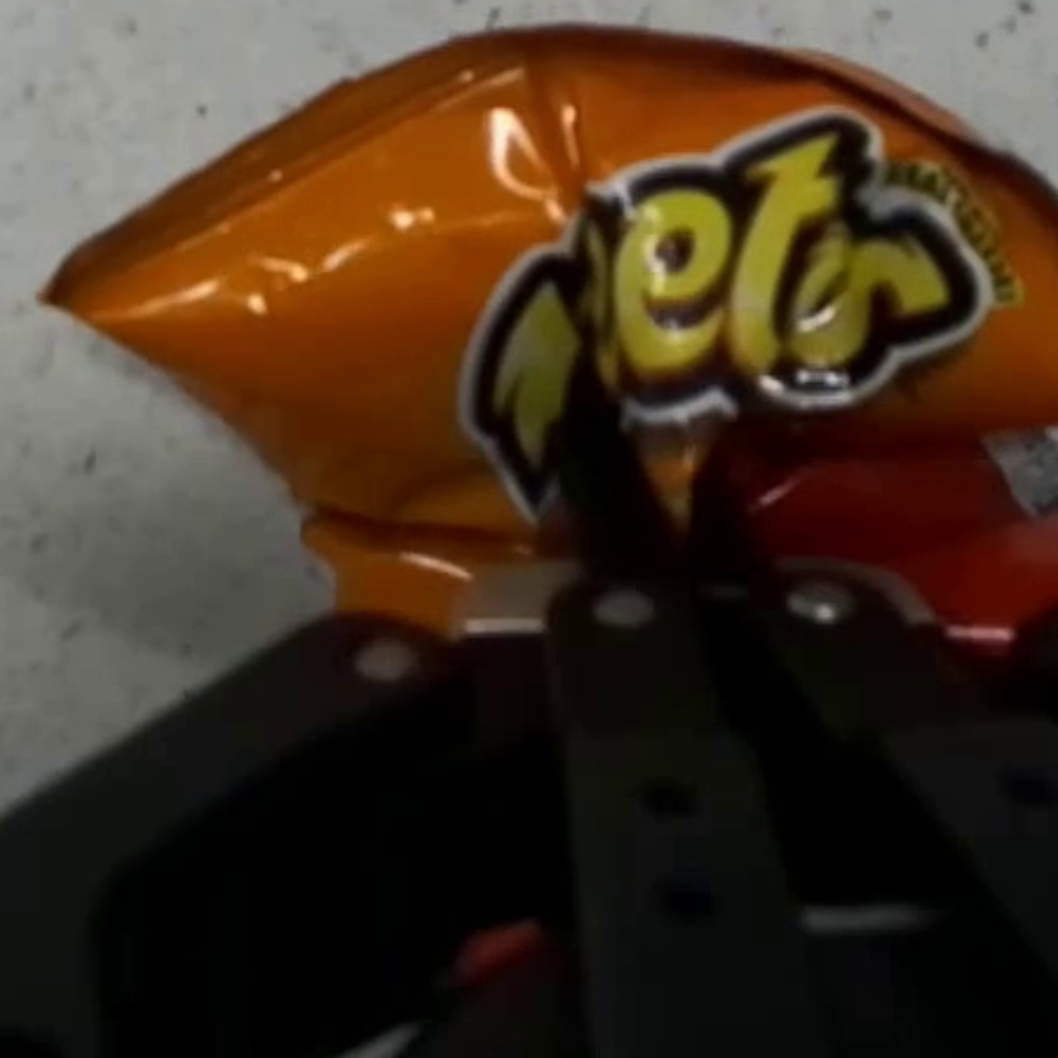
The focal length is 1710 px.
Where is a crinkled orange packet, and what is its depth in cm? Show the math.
Location: (700, 209)
Opposite edges: (575, 26), (689, 474)
Size in pixels = √((689 − 575)² + (474 − 26)²) = 462 px
Real size ≈ 4.0 cm
Depth = focal length × real size ÷ size in pixels = 1710 × 4.0 ÷ 462 = 14.8 cm
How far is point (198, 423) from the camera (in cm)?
19.7
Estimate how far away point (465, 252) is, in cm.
14.7
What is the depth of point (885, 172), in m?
0.141
